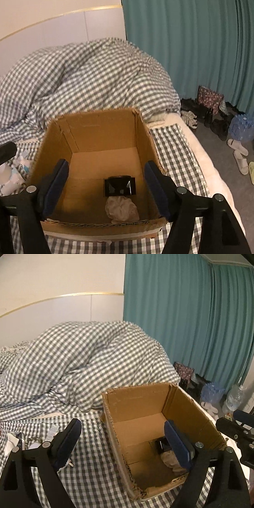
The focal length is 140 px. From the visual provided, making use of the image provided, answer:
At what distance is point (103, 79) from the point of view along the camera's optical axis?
432 millimetres

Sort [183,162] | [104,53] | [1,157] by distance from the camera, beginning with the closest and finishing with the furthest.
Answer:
[1,157] → [183,162] → [104,53]

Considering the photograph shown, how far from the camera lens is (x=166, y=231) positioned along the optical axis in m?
0.231

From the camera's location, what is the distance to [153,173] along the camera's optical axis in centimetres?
10.6

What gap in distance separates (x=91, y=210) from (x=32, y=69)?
0.479 meters

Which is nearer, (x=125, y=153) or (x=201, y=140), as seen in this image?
(x=125, y=153)

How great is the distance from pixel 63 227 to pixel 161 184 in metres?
0.146

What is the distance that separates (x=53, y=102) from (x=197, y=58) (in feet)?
5.158

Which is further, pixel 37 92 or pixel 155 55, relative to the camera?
pixel 155 55

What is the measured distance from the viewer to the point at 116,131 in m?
0.383

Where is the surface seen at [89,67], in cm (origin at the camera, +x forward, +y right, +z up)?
(44.7, -12.6, 20.7)

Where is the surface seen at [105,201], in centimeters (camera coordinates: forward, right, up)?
(30.1, -4.6, -17.8)

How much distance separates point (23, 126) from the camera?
478 mm

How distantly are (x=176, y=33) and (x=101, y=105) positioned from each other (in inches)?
49.94

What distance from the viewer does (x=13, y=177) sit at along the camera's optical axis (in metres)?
0.320

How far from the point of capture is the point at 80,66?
18.03 inches

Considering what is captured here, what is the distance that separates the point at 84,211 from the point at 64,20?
4.362 ft

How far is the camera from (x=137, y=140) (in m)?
0.393

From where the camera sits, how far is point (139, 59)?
1.648 ft

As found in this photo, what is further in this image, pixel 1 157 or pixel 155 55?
pixel 155 55

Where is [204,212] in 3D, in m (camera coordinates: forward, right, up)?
(0.070, 0.053, -0.055)

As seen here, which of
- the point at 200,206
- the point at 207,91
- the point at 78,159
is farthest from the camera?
the point at 207,91

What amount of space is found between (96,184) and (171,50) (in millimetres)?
1419
